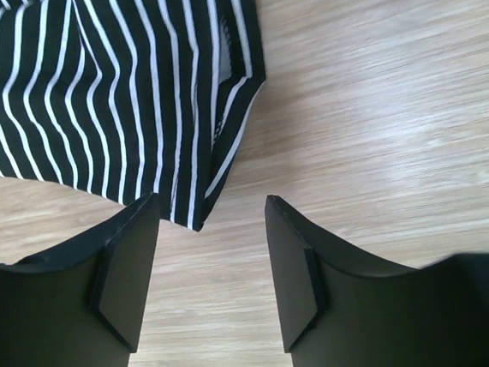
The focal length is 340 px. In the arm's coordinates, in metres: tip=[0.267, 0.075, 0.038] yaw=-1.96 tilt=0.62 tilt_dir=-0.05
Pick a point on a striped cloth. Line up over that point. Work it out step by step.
Striped cloth: at (104, 75)
Where the gripper would land: (220, 183)
Gap right in the image ≈ -0.060 m
Gap up in the image ≈ 0.052 m
Image right, in the arm's axes = (cos(yaw), sin(yaw)) = (cos(-1.96), sin(-1.96)) = (-0.379, -0.925)
Image up, in the arm's axes = (-sin(yaw), cos(yaw)) = (0.925, -0.379)
Move = gap right × image right + gap up × image up = -0.060 × (-0.379, -0.925) + 0.052 × (0.925, -0.379) = (0.071, 0.036) m
New position = tip + move = (0.267, 0.075) + (0.071, 0.036) = (0.338, 0.111) m
Length of the move = √(0.071² + 0.036²) = 0.080 m
Lined up already (within 0.02 m)? 0.080 ≥ 0.02, so no
